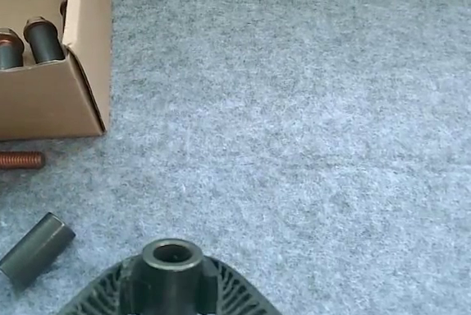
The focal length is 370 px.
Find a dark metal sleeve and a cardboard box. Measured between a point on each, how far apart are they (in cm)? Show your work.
Dark metal sleeve: at (50, 236), depth ≈ 17.9 cm
Cardboard box: at (54, 99), depth ≈ 18.0 cm
Gap across the image ≈ 6.6 cm
Depth gap = 18.0 - 17.9 = 0.1 cm
Total distance = √(gap across the image² + depth gap²) = √(6.6² + 0.1²) = 6.6 cm
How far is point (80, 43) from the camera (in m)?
0.164
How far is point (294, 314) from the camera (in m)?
0.178
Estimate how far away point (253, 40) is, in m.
0.241
